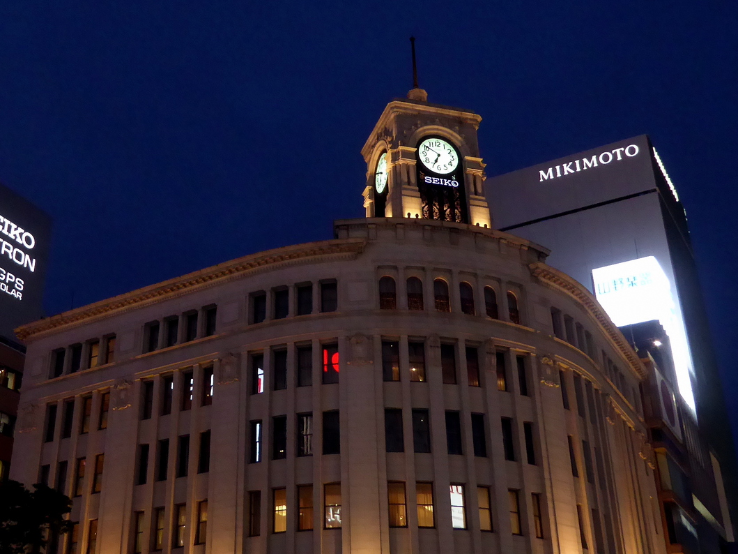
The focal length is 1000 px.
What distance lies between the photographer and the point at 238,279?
189ft

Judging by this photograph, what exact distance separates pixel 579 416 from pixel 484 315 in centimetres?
829

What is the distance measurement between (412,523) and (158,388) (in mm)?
17462

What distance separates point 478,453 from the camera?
52.1 metres

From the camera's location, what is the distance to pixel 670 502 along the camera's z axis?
72350 mm

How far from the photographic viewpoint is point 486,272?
57506 mm

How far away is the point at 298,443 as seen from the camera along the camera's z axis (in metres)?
51.8

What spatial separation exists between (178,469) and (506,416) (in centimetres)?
1800

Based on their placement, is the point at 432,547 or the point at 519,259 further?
the point at 519,259

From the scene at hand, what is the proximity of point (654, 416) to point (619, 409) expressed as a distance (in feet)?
33.5

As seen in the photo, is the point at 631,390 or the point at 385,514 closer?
the point at 385,514

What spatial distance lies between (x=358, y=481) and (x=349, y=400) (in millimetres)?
4339

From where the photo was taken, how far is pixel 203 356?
56.4 meters

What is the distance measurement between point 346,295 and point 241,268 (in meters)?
6.88

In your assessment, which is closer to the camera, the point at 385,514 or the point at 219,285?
the point at 385,514

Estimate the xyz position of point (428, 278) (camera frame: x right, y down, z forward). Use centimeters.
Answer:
(329, 6, 5618)

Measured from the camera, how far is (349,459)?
164 feet

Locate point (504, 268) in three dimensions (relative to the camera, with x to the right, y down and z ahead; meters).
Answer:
(7.74, -0.51, 58.26)

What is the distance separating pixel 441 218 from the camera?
3097 inches

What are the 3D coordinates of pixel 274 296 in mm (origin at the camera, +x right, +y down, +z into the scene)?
(-5406, 1140, 56515)

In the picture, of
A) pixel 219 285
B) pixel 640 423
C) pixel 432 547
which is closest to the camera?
pixel 432 547

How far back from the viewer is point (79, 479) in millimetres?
57733

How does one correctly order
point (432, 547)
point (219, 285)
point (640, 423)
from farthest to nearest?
1. point (640, 423)
2. point (219, 285)
3. point (432, 547)
